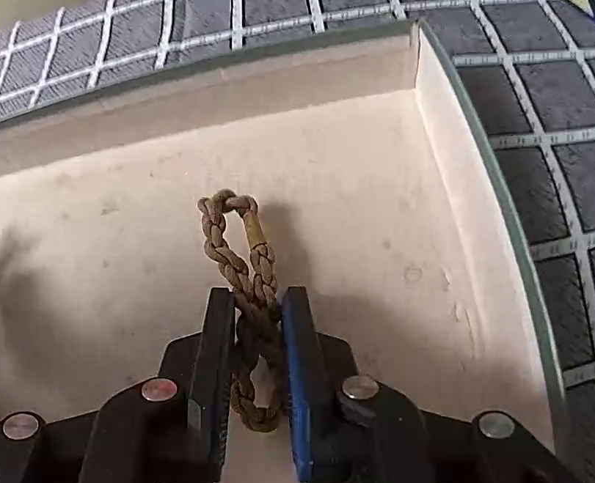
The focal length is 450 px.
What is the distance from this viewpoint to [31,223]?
0.17 meters

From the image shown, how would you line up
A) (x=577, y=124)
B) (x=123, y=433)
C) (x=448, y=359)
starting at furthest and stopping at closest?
(x=577, y=124), (x=448, y=359), (x=123, y=433)

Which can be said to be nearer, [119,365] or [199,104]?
[119,365]

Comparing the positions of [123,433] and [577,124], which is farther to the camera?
[577,124]

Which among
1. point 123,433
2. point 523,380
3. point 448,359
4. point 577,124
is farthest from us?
point 577,124

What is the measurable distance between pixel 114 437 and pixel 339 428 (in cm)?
3.8

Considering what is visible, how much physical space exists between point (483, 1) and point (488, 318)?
155 mm

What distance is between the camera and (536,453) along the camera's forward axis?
6.1cm

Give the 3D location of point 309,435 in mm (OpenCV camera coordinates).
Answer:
(3, 33, 71)

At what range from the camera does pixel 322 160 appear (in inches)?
6.30

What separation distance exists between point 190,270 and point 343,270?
51 millimetres

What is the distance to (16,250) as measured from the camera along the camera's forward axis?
16.3 cm

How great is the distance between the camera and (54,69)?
21.7cm

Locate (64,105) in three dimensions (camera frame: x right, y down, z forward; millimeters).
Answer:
(-90, -51, 153)

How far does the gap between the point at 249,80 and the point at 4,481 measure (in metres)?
0.14

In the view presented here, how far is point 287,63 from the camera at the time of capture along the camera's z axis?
0.15 metres

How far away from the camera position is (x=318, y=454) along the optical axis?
0.07 meters

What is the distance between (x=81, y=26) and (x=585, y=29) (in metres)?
0.28

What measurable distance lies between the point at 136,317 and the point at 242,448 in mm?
57

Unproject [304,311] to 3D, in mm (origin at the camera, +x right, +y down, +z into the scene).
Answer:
(2, 17, 106)

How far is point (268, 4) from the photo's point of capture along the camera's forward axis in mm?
205

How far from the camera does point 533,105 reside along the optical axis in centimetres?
15.9

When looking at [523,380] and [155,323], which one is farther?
[155,323]
